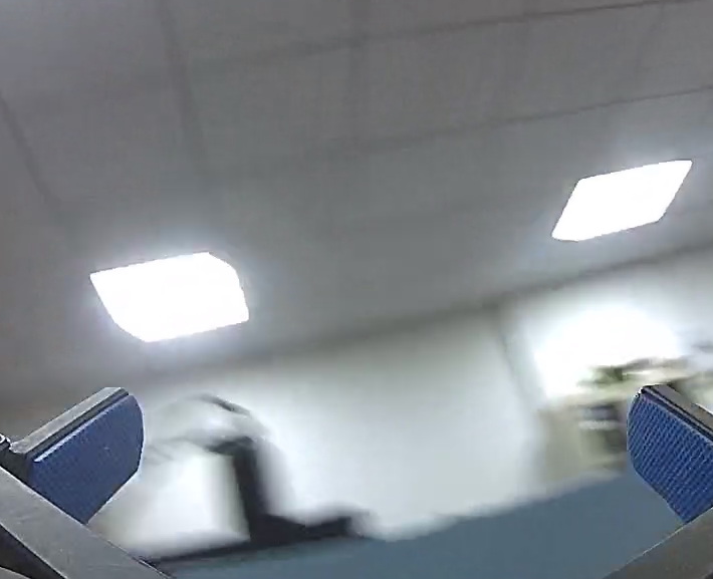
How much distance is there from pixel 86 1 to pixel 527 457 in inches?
129.58

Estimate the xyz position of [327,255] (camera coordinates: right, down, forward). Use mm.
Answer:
(-136, -161, 3577)

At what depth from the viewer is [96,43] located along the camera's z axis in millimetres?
2087

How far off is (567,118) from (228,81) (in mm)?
1480

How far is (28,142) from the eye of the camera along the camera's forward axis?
2.390 metres

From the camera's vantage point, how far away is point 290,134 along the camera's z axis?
271.0 centimetres

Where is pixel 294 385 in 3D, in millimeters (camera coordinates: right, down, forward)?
(-357, 560, 4316)

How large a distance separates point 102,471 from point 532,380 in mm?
4323

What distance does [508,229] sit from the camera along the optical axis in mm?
3795

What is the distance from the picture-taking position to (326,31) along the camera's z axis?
89.93 inches

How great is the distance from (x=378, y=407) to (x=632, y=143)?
2019 mm

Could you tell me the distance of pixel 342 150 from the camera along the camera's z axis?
9.426 feet

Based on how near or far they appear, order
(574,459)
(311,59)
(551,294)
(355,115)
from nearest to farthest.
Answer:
(311,59)
(355,115)
(574,459)
(551,294)

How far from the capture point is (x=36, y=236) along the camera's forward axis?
2.883m

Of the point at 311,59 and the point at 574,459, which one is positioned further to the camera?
the point at 574,459

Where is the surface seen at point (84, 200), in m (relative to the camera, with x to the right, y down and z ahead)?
(-1.052, -0.328, 2.757)

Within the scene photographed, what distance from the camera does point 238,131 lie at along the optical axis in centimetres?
262.4

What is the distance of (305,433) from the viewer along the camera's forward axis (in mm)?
4167

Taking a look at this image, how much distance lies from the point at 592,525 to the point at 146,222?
2.743 metres

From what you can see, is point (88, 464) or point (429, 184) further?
point (429, 184)

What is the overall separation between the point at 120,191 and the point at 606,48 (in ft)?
6.395

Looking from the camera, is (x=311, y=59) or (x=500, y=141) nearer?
(x=311, y=59)

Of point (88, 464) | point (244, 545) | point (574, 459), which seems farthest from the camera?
point (574, 459)
